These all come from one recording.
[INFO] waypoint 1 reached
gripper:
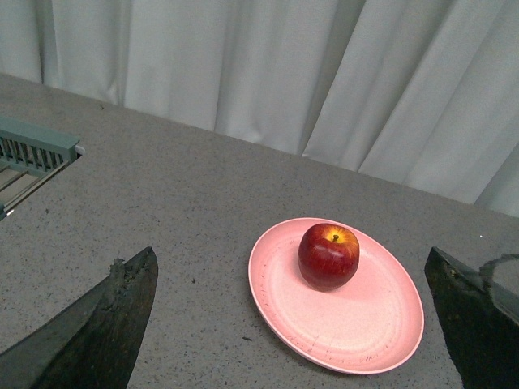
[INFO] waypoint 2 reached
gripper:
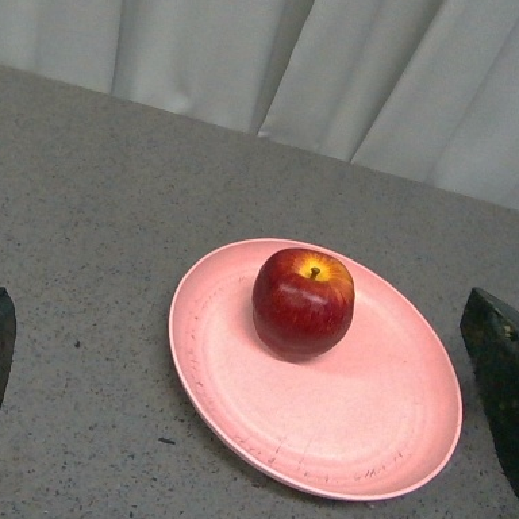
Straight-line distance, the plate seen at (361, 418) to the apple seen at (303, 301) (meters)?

It comes to 0.100 m.

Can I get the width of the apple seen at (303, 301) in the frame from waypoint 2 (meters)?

It's about 0.072 m across.

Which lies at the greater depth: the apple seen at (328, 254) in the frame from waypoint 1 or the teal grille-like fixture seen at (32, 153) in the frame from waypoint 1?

The teal grille-like fixture is farther.

